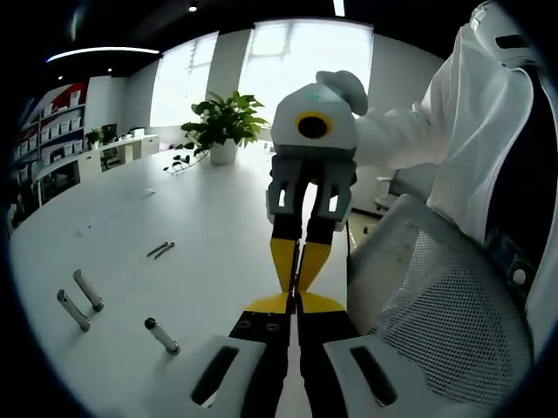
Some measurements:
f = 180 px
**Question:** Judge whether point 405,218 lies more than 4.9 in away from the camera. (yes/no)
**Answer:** Yes

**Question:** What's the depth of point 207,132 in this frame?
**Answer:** 27.4 in

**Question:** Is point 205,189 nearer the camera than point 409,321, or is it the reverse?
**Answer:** Point 409,321

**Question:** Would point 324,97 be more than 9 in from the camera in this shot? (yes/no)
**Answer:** No

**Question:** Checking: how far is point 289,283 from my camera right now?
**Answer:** 5.4 in

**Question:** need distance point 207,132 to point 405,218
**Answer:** 31.1 in

